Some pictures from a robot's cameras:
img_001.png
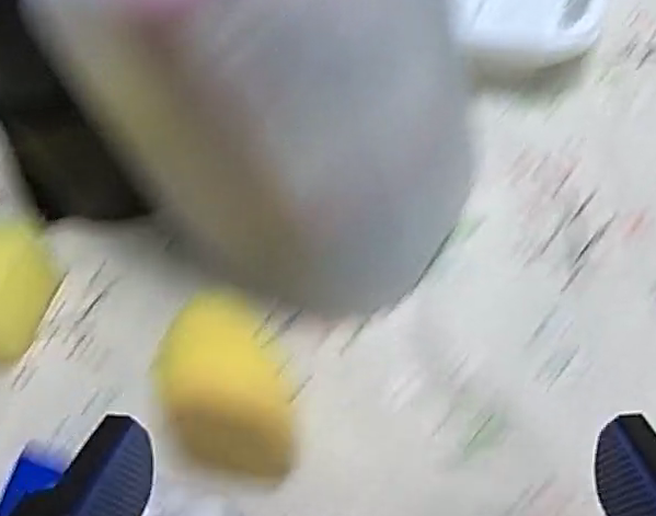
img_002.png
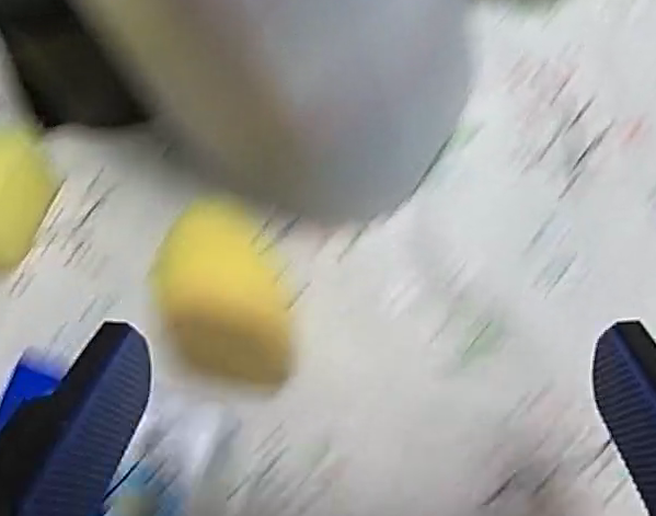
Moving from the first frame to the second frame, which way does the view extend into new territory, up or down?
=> down
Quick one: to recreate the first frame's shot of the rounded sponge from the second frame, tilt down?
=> no
